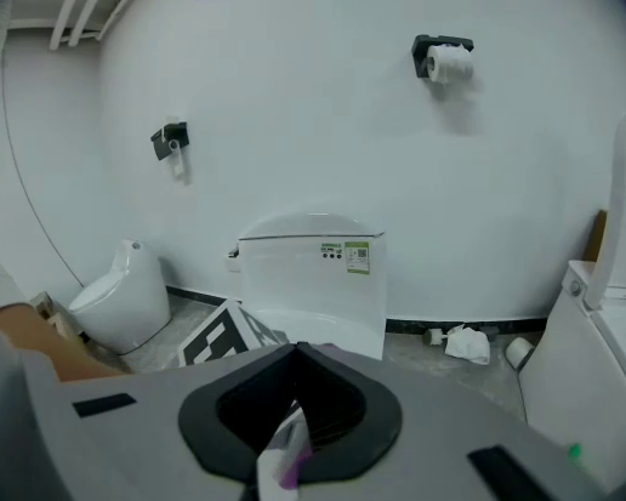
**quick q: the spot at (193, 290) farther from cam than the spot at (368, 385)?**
Yes

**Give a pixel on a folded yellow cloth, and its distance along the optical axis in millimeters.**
I can't tell, because I don't see any folded yellow cloth.

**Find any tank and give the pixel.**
(314, 263)

